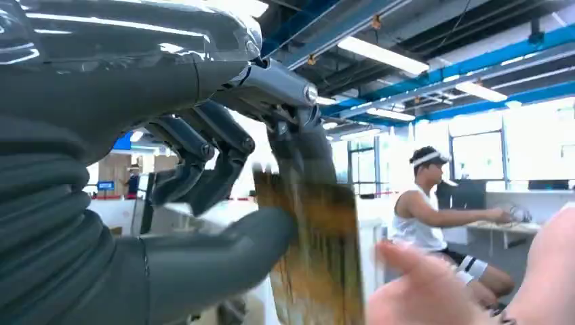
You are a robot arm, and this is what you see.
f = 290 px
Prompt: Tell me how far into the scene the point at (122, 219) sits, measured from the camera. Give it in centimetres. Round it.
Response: About 127 cm

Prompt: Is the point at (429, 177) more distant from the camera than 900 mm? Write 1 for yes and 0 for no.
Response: 1

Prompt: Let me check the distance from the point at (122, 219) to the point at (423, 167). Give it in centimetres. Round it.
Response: About 175 cm

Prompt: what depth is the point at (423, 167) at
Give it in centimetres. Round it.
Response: About 191 cm

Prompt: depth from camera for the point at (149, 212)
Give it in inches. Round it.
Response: About 41 in

